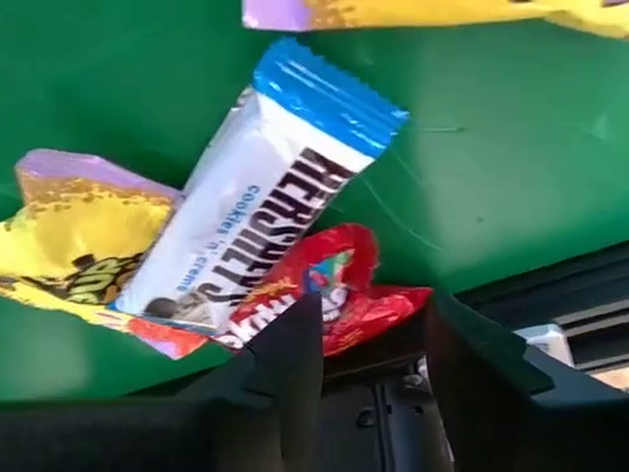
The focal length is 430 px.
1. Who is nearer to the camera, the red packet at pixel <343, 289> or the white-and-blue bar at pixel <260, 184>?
white-and-blue bar
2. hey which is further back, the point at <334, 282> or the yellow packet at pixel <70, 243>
point at <334, 282>
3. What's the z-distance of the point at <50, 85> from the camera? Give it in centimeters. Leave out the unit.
8.2
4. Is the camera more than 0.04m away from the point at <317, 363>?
yes
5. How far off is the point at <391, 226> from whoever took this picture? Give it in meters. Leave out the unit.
0.113
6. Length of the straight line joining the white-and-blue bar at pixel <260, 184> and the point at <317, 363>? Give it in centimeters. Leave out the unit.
4.0
